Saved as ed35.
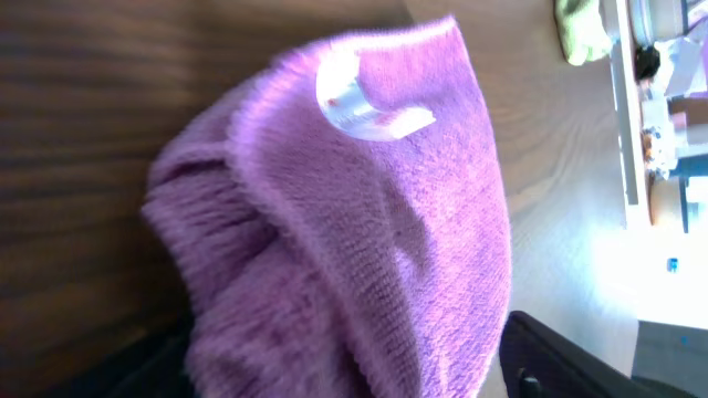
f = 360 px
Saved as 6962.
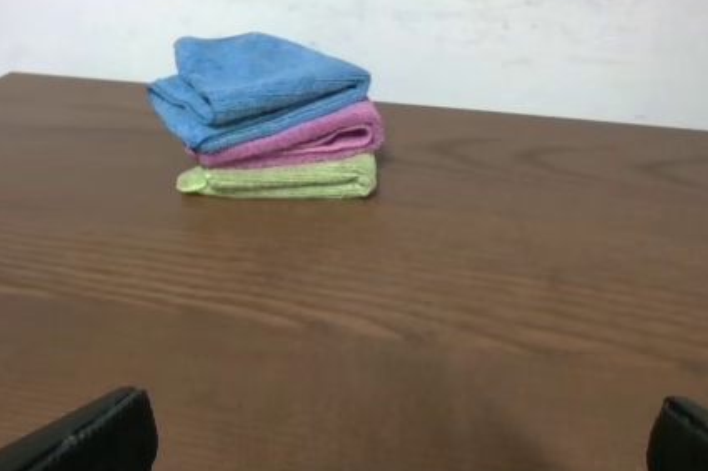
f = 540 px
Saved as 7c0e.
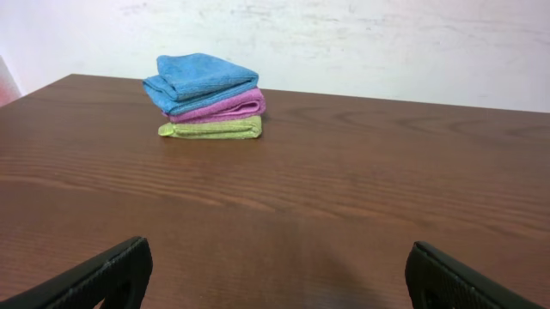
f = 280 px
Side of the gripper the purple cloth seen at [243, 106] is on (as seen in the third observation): left
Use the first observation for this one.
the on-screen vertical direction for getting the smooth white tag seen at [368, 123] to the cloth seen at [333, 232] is down
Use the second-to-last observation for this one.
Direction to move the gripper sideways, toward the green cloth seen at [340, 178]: left.
